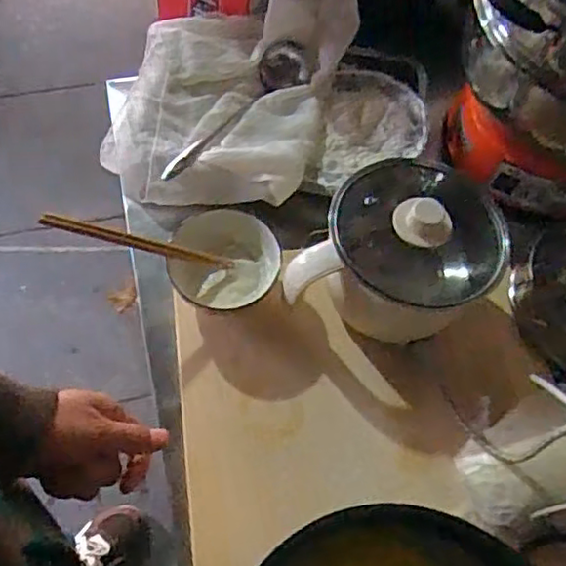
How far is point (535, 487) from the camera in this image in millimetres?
596

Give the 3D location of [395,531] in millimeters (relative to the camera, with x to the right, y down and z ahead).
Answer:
(94, 211, 567)

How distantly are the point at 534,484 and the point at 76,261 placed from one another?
3.910 ft

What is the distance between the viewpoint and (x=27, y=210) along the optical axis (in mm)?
1535

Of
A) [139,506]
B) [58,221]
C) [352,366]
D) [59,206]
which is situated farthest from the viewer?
[59,206]

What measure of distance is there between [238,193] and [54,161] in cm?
103.7

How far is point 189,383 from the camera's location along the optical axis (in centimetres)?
64.8

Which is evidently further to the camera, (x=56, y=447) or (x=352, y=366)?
(x=352, y=366)

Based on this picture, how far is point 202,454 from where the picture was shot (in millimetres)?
638

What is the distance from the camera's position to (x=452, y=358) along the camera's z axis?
78.8 centimetres

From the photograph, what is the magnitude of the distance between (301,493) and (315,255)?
0.232m

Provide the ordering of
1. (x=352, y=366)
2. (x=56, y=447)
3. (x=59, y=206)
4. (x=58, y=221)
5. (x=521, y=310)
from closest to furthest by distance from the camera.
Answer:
(x=56, y=447)
(x=58, y=221)
(x=352, y=366)
(x=521, y=310)
(x=59, y=206)

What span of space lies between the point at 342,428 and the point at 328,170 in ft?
1.041

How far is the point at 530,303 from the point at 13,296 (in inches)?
46.96

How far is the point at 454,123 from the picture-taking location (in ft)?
2.734

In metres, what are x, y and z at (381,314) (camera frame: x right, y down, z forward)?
(0.100, 0.032, 0.672)

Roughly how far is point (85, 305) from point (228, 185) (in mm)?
858

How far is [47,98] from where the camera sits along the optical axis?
1657mm

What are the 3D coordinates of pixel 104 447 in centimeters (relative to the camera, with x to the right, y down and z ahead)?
(-12.5, 11.5, 43.9)

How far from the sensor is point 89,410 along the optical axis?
1.426 ft

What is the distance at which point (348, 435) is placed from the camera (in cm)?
65.5

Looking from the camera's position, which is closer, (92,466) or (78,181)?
(92,466)

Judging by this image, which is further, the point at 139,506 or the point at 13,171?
the point at 13,171
